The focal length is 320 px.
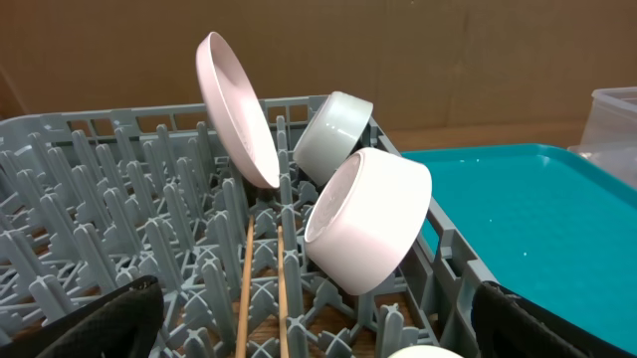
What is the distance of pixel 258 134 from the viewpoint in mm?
417

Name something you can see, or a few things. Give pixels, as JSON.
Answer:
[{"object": "plate", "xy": [237, 110]}]

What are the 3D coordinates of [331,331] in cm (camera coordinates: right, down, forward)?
(1.0, 12.3, 26.2)

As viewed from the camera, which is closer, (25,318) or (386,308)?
(386,308)

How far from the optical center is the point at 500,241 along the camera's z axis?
0.346 metres

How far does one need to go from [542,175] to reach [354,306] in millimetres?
367

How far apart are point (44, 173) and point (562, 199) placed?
689mm

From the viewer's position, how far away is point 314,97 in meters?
0.483

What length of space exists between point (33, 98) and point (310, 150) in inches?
19.49

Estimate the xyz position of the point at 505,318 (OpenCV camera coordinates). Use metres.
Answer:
(0.046, 0.034, 0.080)

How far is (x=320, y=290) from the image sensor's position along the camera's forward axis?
261 mm

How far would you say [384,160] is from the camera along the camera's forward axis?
0.233m

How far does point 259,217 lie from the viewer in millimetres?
348

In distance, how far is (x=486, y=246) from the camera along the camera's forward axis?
1.114 feet

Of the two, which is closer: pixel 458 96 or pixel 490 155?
pixel 490 155

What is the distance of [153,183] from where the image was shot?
0.420 m

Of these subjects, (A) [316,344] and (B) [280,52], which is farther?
(B) [280,52]

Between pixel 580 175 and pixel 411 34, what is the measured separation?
0.333 m
